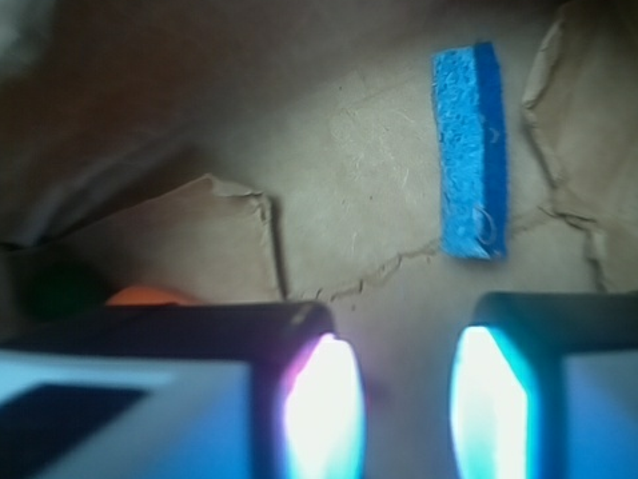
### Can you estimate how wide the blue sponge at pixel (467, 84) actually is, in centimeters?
2.0

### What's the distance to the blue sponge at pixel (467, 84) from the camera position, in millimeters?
136

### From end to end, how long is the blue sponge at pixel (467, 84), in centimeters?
6.5

